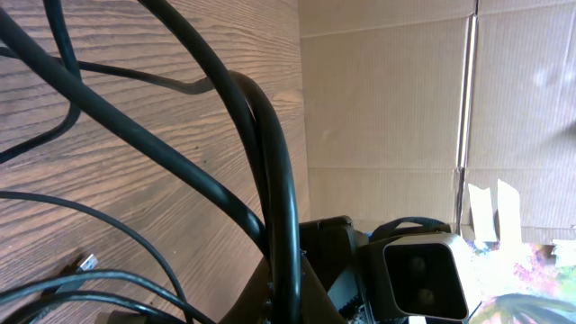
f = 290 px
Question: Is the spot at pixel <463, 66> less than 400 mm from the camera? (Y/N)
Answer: N.

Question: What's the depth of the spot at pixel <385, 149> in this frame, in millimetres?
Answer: Approximately 849 mm.

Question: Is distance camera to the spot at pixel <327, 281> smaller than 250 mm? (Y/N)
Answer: Y.

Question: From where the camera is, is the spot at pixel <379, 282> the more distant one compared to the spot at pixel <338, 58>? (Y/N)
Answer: N.

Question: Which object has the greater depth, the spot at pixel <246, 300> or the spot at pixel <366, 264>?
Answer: The spot at pixel <366, 264>.

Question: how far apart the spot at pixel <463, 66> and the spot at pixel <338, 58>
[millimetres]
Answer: Approximately 316 mm.

